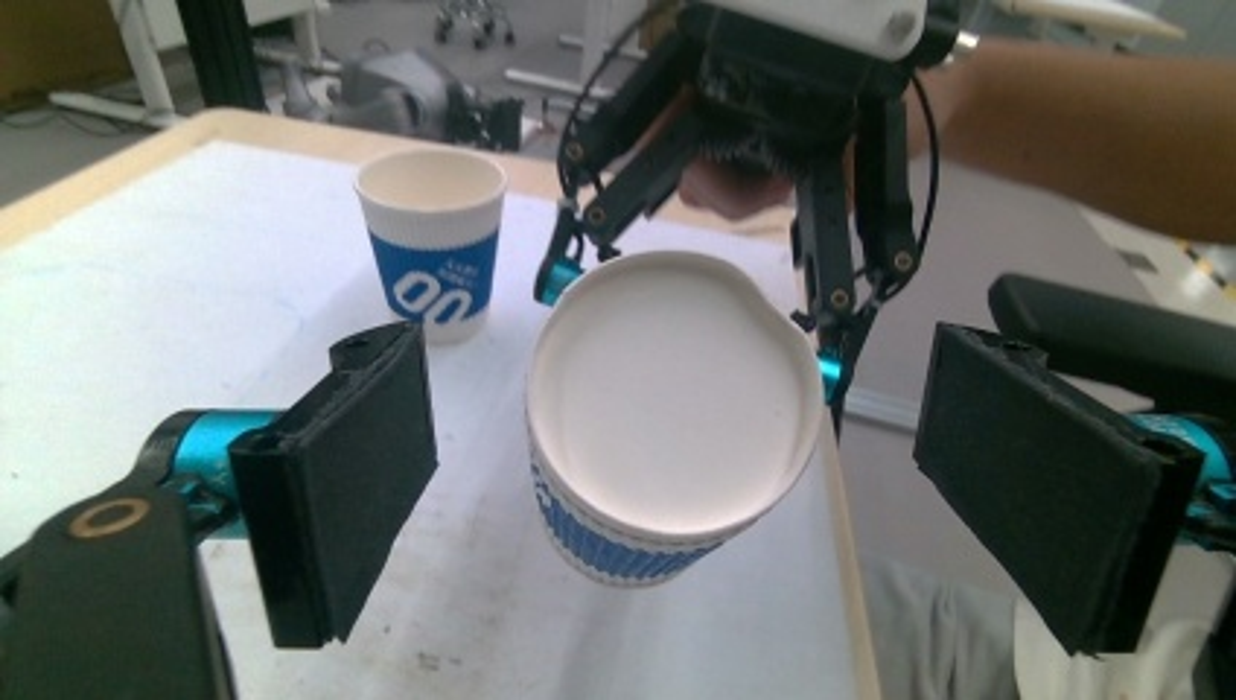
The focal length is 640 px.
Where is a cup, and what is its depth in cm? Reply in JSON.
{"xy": [429, 191], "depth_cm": 37.0}
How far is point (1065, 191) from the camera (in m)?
0.31
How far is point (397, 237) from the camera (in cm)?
31.6
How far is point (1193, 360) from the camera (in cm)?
35.5
